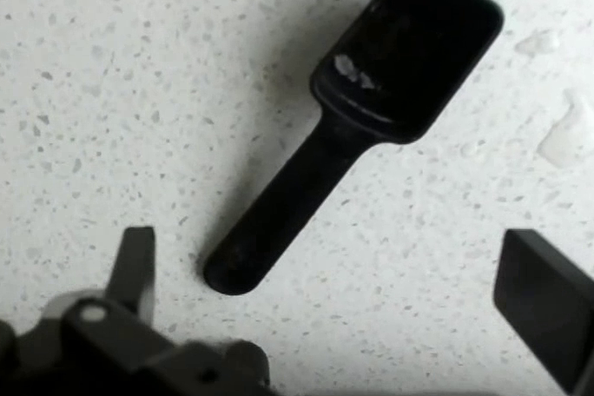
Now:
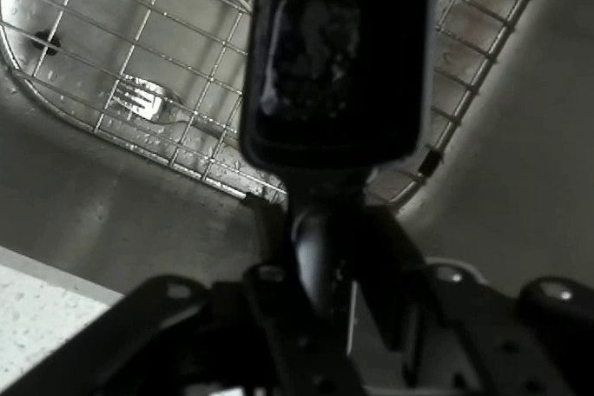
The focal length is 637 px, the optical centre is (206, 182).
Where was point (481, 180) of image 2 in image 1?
out of view
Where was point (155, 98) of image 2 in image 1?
out of view
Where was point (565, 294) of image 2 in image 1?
on the gripper
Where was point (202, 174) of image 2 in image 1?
out of view
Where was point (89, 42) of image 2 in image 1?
out of view
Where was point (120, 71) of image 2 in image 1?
out of view
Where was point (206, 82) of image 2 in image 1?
out of view
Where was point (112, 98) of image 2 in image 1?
out of view
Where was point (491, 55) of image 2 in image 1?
out of view
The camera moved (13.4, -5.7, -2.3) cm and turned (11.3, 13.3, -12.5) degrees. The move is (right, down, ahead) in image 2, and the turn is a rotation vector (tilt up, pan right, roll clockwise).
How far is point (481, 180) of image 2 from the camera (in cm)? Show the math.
In image 1: out of view, so can't triangulate
Depth ≈ 48.5 cm
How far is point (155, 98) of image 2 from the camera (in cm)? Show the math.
In image 1: out of view, so can't triangulate
Depth ≈ 48.1 cm
